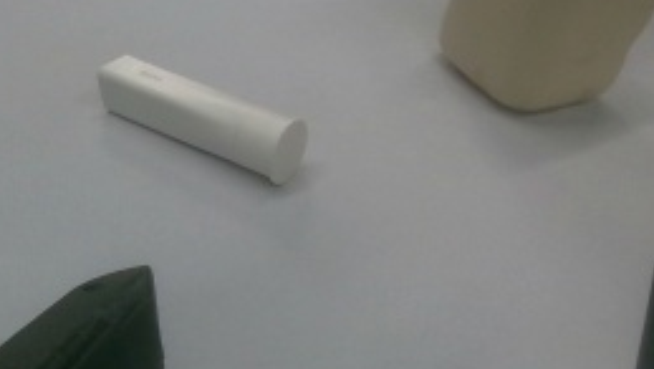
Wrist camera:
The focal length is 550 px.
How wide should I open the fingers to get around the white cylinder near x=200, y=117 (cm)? It measures about 2.5cm.
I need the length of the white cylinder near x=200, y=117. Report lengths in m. That's around 0.089m.
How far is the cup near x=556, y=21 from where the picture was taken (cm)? The depth is 23.8cm.
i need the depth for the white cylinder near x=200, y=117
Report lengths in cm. Roughly 21.0cm from the viewpoint.
